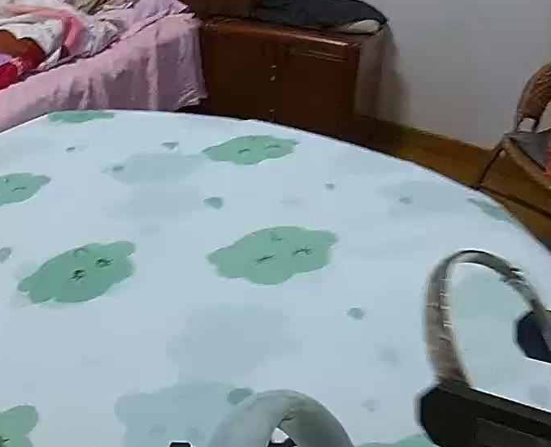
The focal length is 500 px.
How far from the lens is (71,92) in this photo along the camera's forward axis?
1082mm

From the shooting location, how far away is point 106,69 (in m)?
1.194

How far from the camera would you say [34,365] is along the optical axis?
7.80 inches

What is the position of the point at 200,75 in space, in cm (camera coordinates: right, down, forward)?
(-23.2, -49.0, 158.0)

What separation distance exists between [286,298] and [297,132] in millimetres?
191

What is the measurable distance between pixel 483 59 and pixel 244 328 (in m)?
1.719

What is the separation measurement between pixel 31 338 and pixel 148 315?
5.8 cm

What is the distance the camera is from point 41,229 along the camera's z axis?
0.918 ft

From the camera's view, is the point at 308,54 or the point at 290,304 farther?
the point at 308,54

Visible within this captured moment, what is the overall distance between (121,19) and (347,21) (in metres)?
0.683

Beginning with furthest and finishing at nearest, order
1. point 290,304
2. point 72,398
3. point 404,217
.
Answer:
point 404,217 → point 290,304 → point 72,398

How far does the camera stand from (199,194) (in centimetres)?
31.8

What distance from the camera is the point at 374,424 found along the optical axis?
185 mm

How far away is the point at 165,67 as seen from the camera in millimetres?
1407

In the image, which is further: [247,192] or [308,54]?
[308,54]

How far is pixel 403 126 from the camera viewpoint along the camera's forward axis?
6.091 ft

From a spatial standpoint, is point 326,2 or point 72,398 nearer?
point 72,398

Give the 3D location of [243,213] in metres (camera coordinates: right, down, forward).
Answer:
(-0.019, -0.006, 0.302)

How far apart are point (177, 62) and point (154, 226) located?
50.73 inches

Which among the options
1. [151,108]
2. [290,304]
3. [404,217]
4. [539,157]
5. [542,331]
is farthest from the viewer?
[151,108]

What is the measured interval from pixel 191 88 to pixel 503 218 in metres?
1.370

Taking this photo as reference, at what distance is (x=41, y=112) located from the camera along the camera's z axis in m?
1.003

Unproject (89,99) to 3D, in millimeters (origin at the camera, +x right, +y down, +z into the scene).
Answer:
(-437, -319, 1139)
